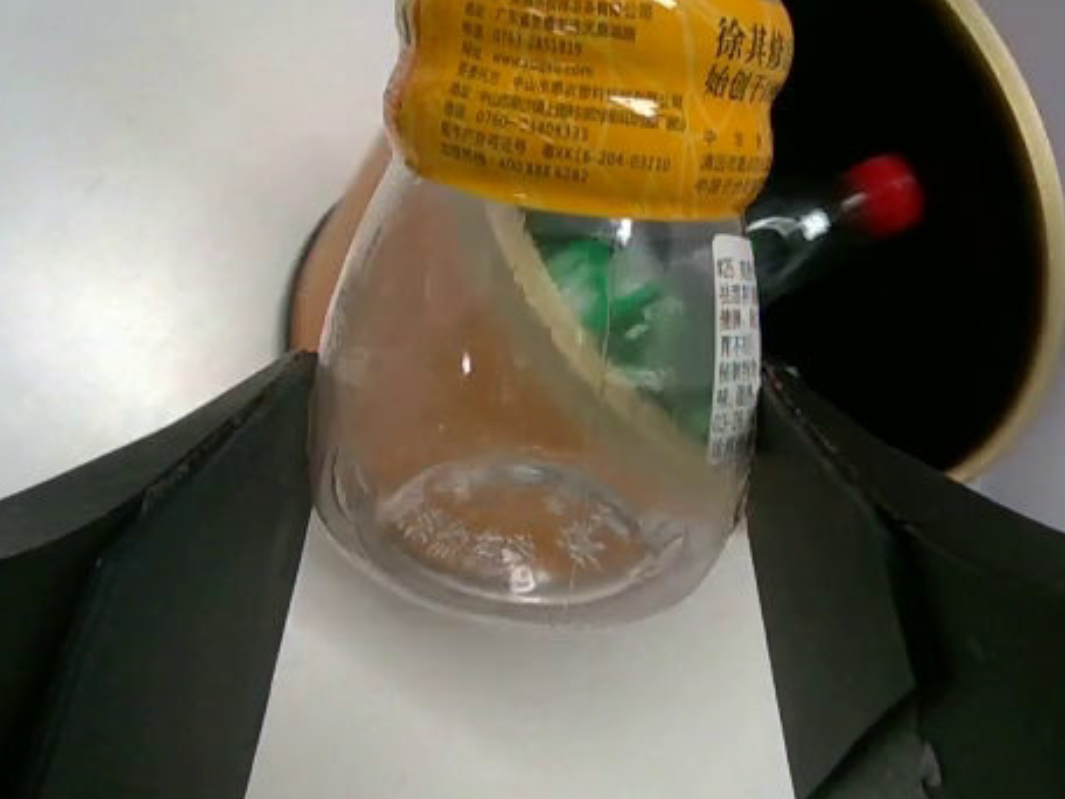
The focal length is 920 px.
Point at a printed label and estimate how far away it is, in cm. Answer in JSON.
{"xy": [587, 89], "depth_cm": 11.1}
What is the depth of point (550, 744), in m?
0.447
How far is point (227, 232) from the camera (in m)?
0.458
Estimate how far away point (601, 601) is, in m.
0.123
